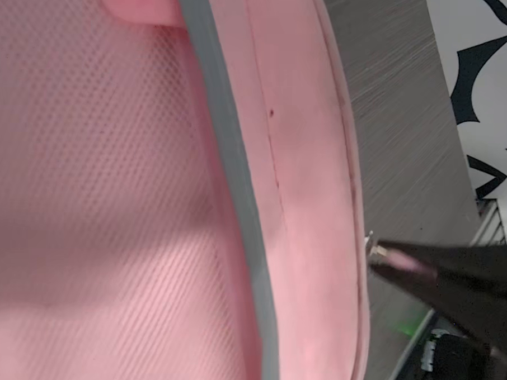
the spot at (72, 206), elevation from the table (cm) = 12.5
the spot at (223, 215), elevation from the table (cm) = 14.1
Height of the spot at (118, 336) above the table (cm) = 12.2
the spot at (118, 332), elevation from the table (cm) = 12.2
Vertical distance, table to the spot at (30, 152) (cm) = 12.5
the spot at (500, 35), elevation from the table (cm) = 6.3
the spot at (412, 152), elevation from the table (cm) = 0.0
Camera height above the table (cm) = 26.2
